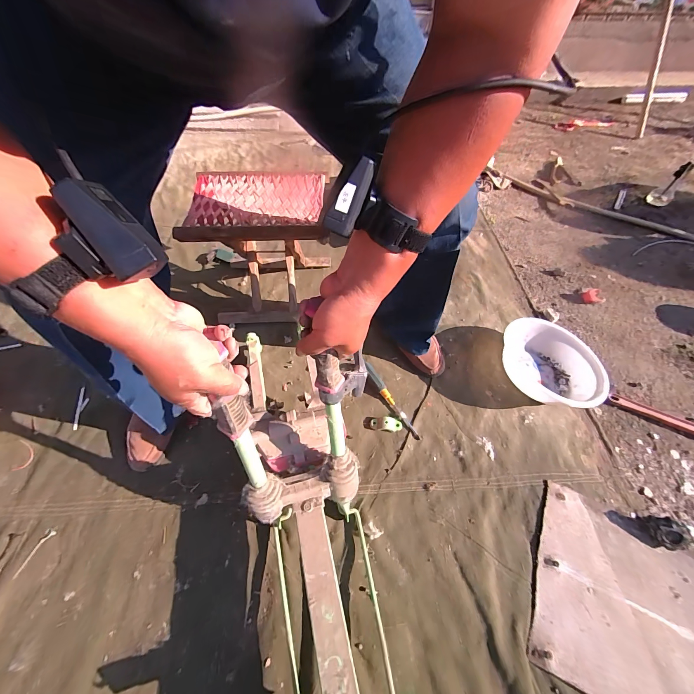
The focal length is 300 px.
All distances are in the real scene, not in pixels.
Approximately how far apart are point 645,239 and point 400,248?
154.4cm

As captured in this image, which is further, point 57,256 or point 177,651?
point 177,651

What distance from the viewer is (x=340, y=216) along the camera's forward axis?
291 mm

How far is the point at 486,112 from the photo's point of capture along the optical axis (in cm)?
23.6

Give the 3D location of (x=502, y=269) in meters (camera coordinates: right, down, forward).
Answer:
(0.557, -0.278, 1.077)

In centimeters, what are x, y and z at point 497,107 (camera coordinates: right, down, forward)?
(11.7, -18.6, 23.5)

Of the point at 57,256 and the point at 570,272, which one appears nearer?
the point at 57,256

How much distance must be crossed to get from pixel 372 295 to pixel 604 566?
2.142ft

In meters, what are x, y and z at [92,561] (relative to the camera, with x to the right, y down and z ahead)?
(-0.462, 0.389, 0.547)

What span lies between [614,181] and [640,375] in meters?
1.271

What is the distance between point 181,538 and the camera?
0.560 meters

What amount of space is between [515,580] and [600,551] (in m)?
0.171

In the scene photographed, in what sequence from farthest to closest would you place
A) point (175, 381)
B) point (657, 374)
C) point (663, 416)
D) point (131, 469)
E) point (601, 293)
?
point (601, 293) > point (657, 374) > point (663, 416) > point (131, 469) > point (175, 381)

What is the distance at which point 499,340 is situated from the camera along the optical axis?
0.844 meters

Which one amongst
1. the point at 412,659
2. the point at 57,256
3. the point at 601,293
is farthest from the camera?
the point at 601,293

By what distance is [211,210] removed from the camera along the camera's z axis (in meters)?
0.663

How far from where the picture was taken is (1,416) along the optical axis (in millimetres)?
700

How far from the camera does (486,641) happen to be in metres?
0.482

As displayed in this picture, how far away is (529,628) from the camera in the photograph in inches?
19.25

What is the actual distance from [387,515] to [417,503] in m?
0.064

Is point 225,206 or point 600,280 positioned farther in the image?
point 600,280

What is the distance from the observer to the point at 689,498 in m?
0.616

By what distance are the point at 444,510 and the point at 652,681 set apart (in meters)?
0.347
